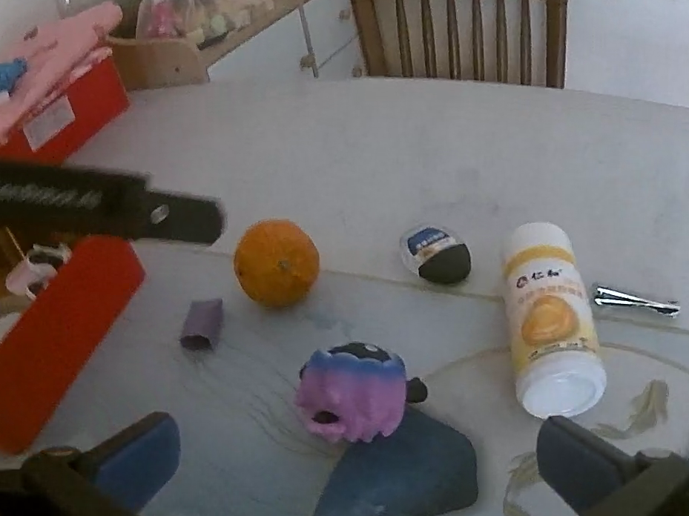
Determine whether the orange ball located at (275,262) is narrower than 2cm.
no
If I'm looking through this camera, how far away is the small grey-purple block located at (205,315) in cm?
34cm
